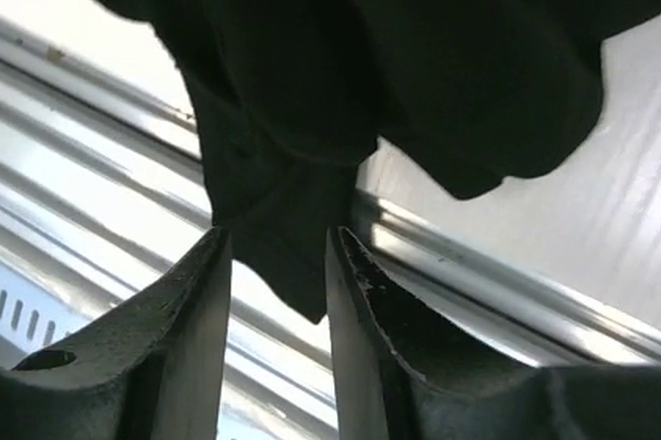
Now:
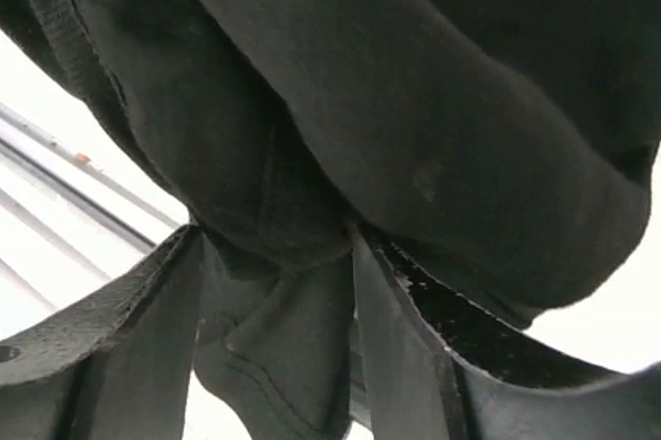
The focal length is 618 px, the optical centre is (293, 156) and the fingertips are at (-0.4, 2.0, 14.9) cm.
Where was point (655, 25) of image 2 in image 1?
out of view
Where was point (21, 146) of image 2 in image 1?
out of view
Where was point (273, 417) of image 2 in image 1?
[291, 271]
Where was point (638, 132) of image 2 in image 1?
[606, 28]
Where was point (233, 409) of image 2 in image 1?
[253, 269]
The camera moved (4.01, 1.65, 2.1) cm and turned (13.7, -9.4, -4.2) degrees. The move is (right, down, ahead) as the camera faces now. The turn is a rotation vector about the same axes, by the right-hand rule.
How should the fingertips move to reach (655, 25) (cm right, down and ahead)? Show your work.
In image 1: out of view, so can't triangulate
Depth by eye ≈ 13.5 cm
Right of the camera = (x − centre x) × depth / focal length = (655 − 293) × 13.5 / 618 = 7.9 cm
Down from the camera = (y − centre y) × depth / focal length = (25 − 156) × 13.5 / 618 = -2.9 cm
Offset = (right, down, depth) − fingertips = (7.9, -2.9, 13.5) − (-0.4, 2.0, 14.9) = (8.3, -4.9, -1.4) cm
Between the fingers? no
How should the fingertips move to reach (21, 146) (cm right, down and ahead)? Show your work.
In image 1: out of view, so can't triangulate
Depth by eye ≈ 30.9 cm
Right of the camera = (x − centre x) × depth / focal length = (21 − 293) × 30.9 / 618 = -13.6 cm
Down from the camera = (y − centre y) × depth / focal length = (146 − 156) × 30.9 / 618 = -0.5 cm
Offset = (right, down, depth) − fingertips = (-13.6, -0.5, 30.9) − (-0.4, 2.0, 14.9) = (-13.2, -2.5, 16.0) cm
Between the fingers? no
